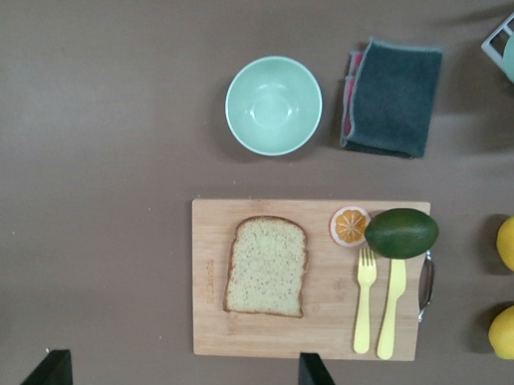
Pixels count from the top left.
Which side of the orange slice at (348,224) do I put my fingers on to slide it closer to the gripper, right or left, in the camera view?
Right
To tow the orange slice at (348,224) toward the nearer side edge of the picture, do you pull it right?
Yes
